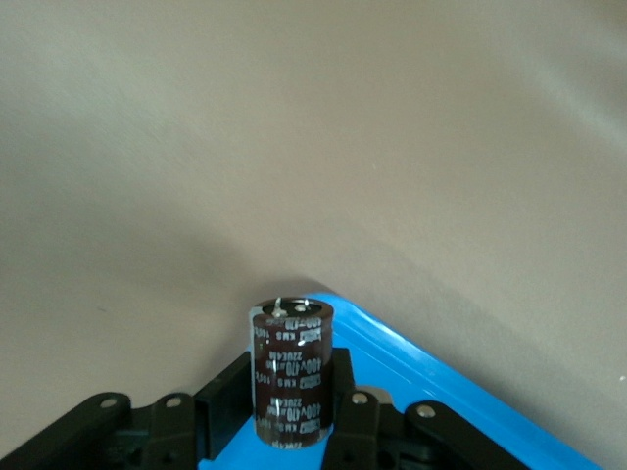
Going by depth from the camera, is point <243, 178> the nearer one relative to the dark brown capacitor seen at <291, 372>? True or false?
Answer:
false
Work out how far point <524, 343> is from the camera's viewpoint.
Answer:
roughly 25.7 cm
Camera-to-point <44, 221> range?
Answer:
roughly 22.5 cm
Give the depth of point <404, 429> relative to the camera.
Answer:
roughly 10.9 cm
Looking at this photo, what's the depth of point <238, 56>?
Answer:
roughly 23.1 cm
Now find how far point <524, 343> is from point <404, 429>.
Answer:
roughly 18.8 cm
